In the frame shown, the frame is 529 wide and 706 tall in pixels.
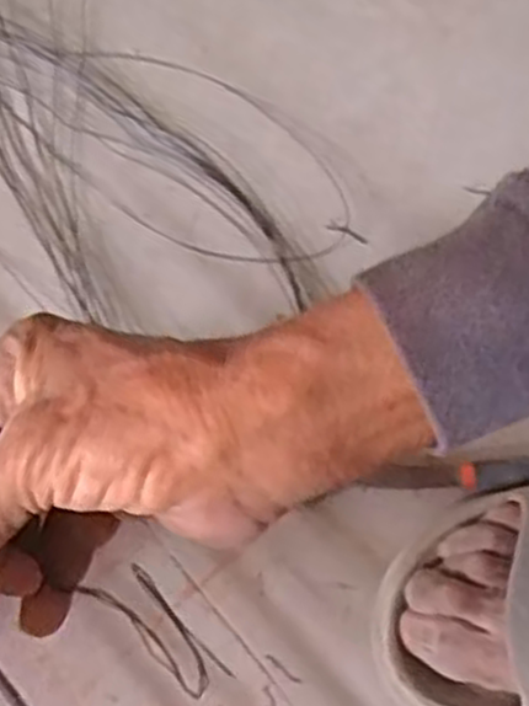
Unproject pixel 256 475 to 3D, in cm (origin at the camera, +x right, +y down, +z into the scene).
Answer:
(-0.2, 3.5, 27.9)

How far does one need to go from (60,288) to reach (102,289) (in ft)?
0.07

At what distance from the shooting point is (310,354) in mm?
273

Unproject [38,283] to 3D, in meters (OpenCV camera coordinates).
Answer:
(-0.124, -0.038, 0.538)

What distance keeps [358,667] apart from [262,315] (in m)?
0.19

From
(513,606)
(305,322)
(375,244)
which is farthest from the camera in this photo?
(375,244)

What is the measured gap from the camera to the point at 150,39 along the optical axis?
1.942 ft

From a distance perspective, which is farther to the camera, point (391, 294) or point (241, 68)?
point (241, 68)

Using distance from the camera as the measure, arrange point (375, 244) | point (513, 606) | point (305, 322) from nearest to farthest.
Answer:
point (305, 322)
point (513, 606)
point (375, 244)

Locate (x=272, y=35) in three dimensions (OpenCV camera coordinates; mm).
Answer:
(5, -192, 596)

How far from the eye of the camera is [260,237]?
0.55 metres

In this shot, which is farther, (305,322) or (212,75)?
(212,75)

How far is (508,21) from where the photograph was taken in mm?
597

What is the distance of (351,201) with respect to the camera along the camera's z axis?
55.2 centimetres

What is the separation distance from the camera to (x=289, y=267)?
0.54 m

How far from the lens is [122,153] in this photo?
0.57m

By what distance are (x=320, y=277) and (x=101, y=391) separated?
27.9 cm

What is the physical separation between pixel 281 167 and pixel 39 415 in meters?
0.32

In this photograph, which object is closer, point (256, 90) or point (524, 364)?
point (524, 364)

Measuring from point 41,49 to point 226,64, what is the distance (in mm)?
112

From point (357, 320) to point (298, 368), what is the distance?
2.2cm

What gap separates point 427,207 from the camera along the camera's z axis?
0.55 m

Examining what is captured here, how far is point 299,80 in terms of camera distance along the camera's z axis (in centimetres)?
58.3
